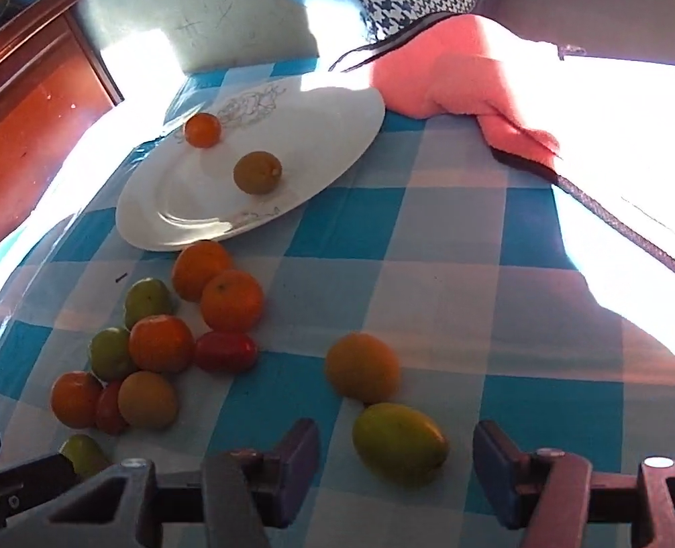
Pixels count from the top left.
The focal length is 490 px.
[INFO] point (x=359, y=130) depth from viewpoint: 0.313 metres.
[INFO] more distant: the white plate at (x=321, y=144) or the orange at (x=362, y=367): The white plate.
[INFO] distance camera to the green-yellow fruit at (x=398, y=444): 0.163 metres.
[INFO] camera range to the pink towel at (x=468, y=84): 0.276 metres.
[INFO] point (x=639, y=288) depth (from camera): 0.193 metres.
